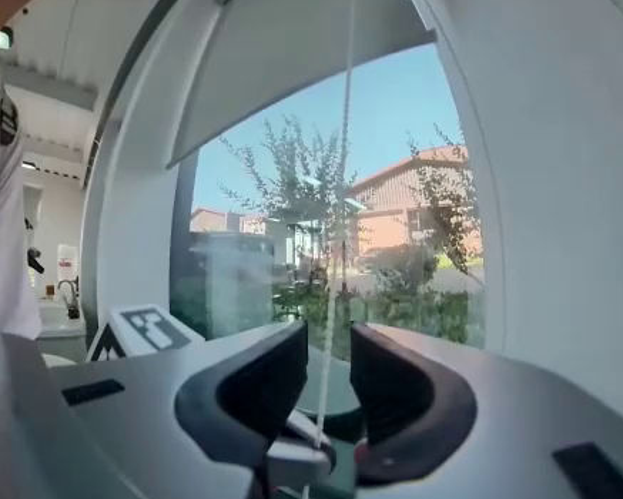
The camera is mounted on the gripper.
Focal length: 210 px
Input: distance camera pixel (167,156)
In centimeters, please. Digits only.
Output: 58.0
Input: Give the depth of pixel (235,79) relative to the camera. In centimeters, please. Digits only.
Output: 42.7
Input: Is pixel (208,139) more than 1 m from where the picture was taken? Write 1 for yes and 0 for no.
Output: 0
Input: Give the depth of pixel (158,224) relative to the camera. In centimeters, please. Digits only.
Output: 57.5
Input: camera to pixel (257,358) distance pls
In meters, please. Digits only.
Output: 0.071
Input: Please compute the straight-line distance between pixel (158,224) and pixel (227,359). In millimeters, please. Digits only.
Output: 670
